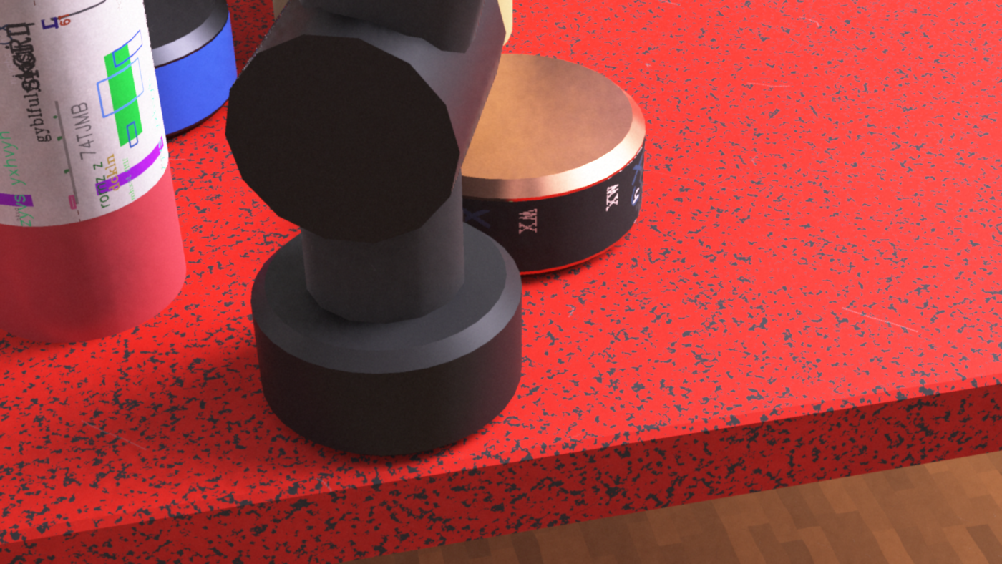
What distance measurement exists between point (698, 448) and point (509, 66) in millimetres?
150

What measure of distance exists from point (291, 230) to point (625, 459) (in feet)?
0.457

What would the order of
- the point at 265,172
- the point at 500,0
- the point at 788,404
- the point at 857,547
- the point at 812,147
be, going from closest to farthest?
the point at 265,172 < the point at 788,404 < the point at 812,147 < the point at 500,0 < the point at 857,547

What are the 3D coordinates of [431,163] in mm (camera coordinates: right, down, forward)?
(-15, -26, 338)

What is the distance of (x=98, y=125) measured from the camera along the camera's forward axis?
39.7cm

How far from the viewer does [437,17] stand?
1.087 ft

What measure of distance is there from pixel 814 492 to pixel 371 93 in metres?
1.388

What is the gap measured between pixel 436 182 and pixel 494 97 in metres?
0.136

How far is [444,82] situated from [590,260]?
5.51 inches

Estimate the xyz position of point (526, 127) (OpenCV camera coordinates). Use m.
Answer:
(0.008, -0.047, 0.457)

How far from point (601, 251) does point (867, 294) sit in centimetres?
7.9

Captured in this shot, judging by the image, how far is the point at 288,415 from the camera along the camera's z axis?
39.2 centimetres

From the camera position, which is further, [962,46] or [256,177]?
[962,46]

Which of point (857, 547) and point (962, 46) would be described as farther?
point (857, 547)

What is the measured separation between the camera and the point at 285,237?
1.550 feet

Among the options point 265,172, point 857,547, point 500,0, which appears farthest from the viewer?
point 857,547

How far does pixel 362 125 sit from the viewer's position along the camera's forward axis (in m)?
0.335

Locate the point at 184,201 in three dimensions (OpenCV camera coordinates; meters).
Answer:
(-0.102, -0.026, 0.490)

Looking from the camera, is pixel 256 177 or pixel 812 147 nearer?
pixel 256 177

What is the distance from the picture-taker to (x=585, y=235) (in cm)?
44.8

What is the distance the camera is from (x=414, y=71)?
0.325 metres

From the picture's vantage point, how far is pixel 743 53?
1.866ft

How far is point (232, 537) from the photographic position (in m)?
0.386
